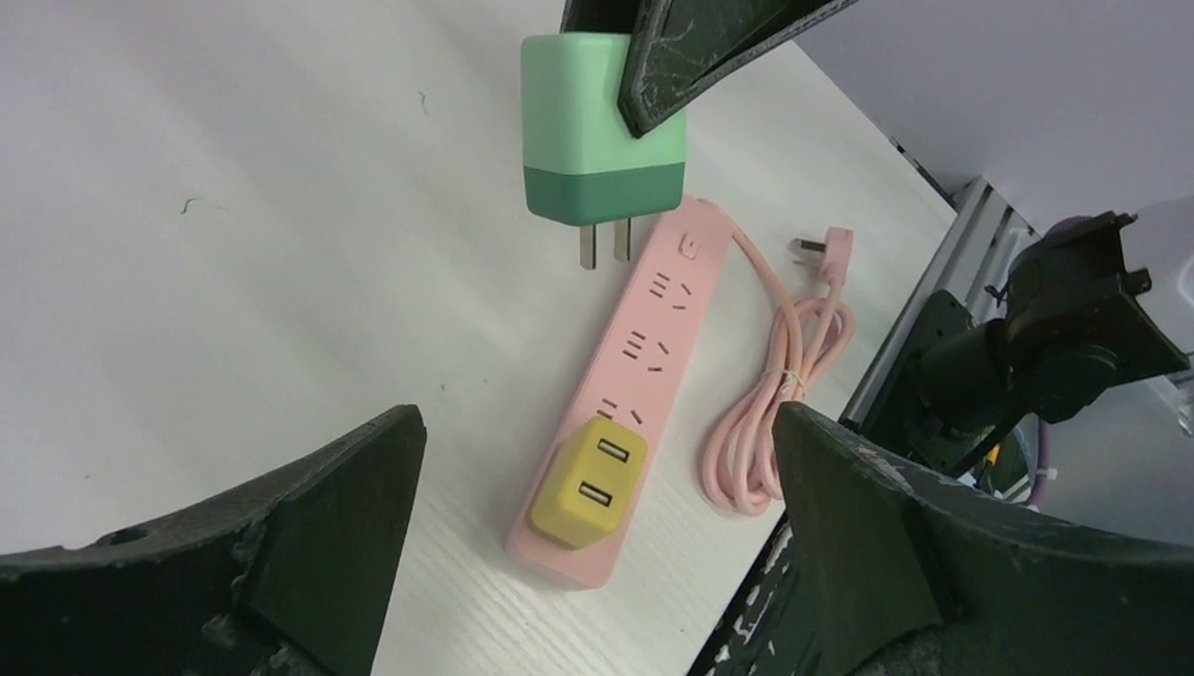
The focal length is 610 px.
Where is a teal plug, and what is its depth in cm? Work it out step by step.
Position in the image: (603, 176)
Edges: (523, 150), (685, 150)
Apparent span = 685 - 523 = 162 px
Actual span: about 4.3 cm
Depth = focal length * actual span / apparent span = 610 * 4.3 / 162 = 16.2 cm
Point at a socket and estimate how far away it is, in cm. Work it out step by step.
Position in the image: (628, 390)
Edges: (585, 373), (670, 407)
Apparent span = sqrt((670 - 585)^2 + (407 - 373)^2) = 92 px
Actual span: about 4.4 cm
Depth = focal length * actual span / apparent span = 610 * 4.4 / 92 = 29.2 cm
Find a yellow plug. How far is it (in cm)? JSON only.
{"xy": [577, 507], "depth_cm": 20.8}
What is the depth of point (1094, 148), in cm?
54.6
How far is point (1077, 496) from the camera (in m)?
0.456
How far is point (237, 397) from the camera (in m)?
0.242
